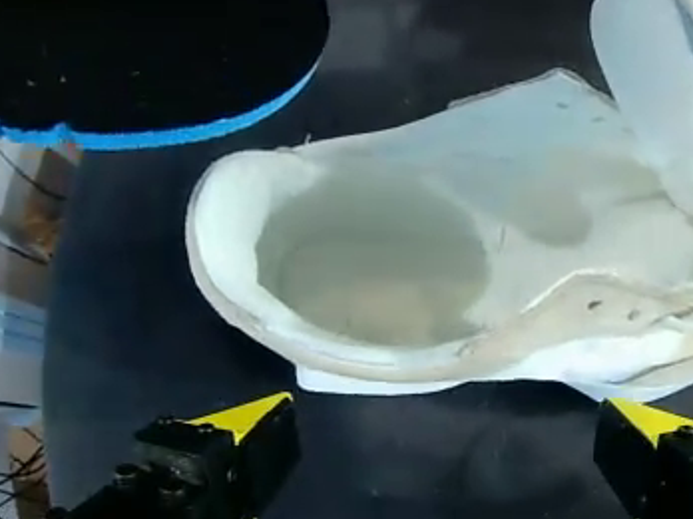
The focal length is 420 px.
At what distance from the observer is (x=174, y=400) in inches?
8.78

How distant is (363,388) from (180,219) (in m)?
0.157

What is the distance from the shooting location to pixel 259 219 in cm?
11.8

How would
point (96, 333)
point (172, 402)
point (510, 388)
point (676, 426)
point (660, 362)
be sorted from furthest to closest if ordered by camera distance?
point (96, 333) → point (172, 402) → point (510, 388) → point (660, 362) → point (676, 426)

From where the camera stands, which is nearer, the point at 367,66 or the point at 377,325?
the point at 377,325

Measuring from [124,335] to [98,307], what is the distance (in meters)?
0.034

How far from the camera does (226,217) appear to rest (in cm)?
10.6

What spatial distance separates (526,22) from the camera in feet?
0.808

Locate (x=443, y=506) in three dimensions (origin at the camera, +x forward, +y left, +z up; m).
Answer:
(0.175, -0.041, -0.121)

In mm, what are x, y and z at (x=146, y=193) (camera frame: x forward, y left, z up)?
(271, 144, 44)

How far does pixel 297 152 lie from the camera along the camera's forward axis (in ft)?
0.426

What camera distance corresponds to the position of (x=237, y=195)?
109 millimetres

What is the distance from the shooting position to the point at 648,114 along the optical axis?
87mm

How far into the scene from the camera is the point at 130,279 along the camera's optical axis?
254 millimetres

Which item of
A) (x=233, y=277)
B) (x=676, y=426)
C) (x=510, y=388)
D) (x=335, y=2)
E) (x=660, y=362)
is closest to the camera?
(x=676, y=426)

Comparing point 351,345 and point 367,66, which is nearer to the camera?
point 351,345

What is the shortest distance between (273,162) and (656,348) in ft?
0.495

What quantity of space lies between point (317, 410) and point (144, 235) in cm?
16.2

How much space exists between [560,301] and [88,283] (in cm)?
29.7

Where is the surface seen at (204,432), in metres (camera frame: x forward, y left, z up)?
(0.082, 0.032, -0.036)

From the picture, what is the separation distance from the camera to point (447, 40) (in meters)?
0.254

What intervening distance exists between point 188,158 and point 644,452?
290mm

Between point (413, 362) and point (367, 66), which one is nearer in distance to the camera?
point (413, 362)
